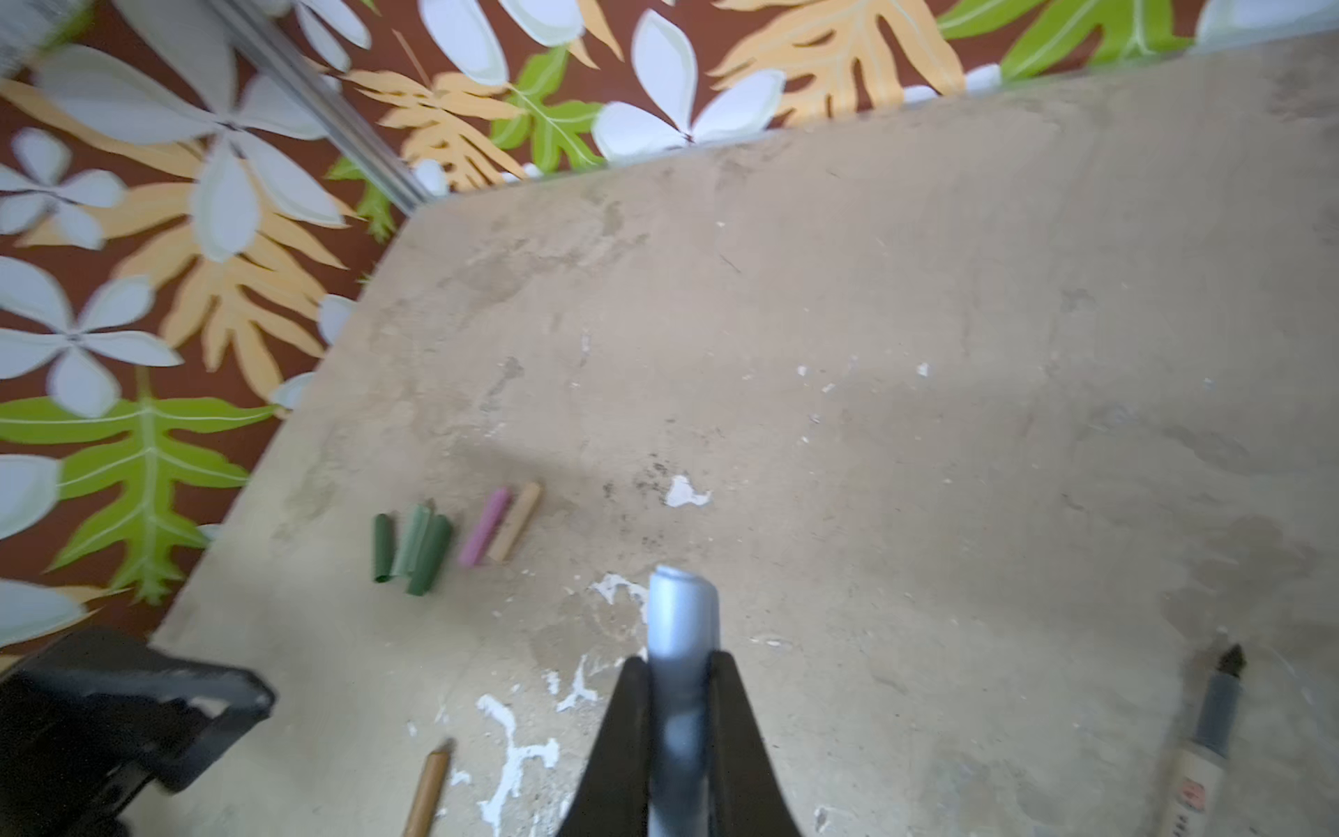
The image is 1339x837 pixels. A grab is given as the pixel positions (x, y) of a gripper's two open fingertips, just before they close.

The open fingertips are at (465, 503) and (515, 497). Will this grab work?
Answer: No

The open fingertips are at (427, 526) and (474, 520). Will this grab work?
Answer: Yes

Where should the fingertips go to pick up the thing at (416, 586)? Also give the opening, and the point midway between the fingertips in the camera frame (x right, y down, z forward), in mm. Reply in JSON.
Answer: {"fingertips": [[411, 566], [456, 567]], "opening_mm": 50, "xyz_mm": [-186, 112, 373]}

